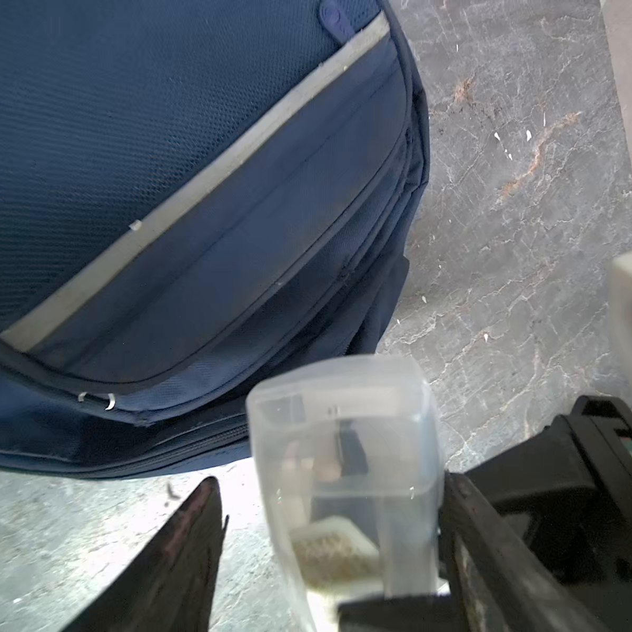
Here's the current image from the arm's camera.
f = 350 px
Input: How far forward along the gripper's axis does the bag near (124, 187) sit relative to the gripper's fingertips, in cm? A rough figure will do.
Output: Roughly 9 centimetres ahead of the tips.
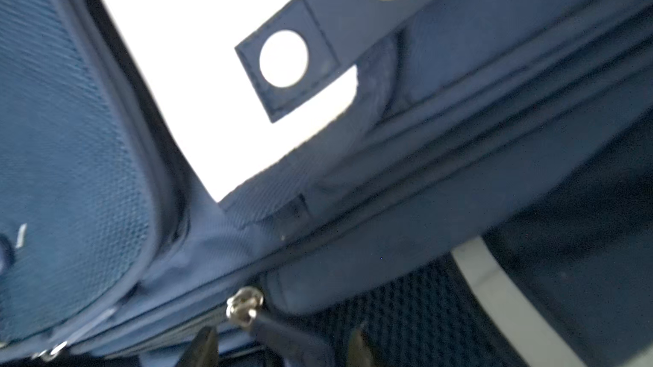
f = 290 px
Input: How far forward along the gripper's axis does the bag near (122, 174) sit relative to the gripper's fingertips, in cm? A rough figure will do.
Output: Roughly 3 centimetres ahead of the tips.
